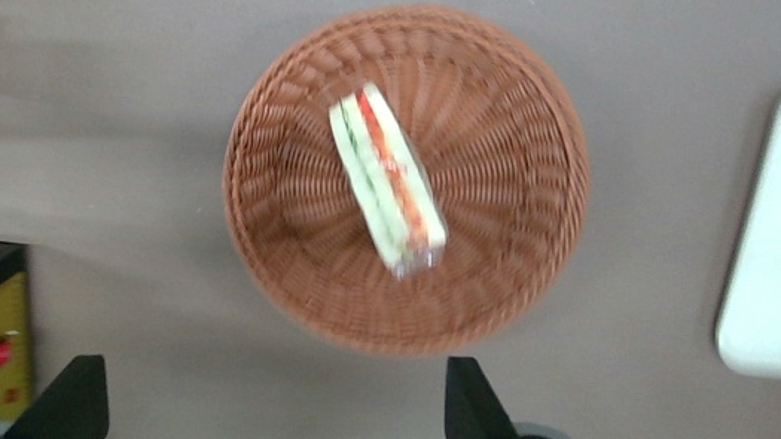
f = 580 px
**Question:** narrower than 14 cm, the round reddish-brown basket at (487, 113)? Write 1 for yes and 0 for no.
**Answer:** 0

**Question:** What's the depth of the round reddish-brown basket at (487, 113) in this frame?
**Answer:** 49.2 cm

